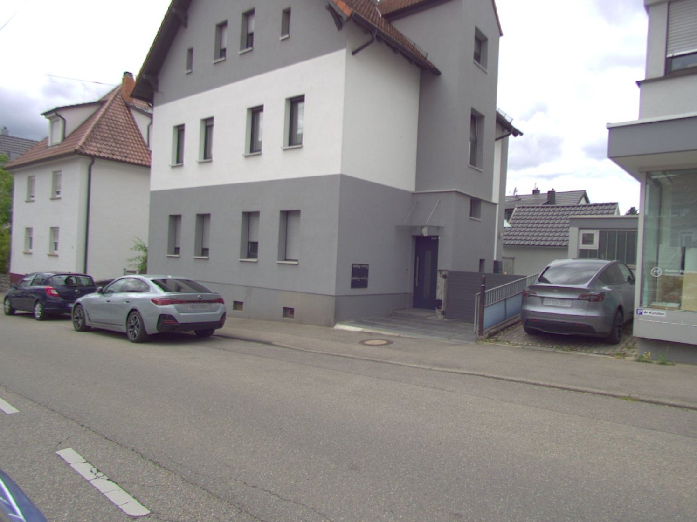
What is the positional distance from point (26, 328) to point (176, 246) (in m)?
6.06

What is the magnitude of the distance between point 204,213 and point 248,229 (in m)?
2.13

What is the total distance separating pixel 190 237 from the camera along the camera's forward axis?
655 inches

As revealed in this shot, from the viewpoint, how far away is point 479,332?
11.9 meters

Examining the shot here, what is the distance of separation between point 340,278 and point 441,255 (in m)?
3.71

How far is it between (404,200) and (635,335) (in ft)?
24.4

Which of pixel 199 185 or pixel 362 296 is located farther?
pixel 199 185

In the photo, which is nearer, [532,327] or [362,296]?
[532,327]

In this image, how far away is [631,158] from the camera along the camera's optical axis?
7.48 m

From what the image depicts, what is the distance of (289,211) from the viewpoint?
44.4 feet

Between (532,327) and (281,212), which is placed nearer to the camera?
(532,327)

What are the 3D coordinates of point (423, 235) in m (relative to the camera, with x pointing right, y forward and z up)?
(2.41, 14.84, 0.78)

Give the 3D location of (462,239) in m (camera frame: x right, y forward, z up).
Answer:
(3.59, 14.47, 0.65)

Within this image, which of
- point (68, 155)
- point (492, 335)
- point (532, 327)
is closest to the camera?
point (532, 327)

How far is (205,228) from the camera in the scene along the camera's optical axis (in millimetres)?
16563

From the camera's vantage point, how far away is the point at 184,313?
32.9 ft

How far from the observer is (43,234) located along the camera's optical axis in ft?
85.8

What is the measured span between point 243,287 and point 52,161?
16520 millimetres

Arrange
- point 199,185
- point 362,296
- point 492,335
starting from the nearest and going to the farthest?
1. point 492,335
2. point 362,296
3. point 199,185

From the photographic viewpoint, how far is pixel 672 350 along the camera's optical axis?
7.74 metres

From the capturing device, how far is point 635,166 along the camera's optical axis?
317 inches

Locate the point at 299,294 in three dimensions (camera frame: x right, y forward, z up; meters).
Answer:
(-1.36, 13.15, -0.91)

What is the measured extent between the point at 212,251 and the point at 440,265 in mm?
7568
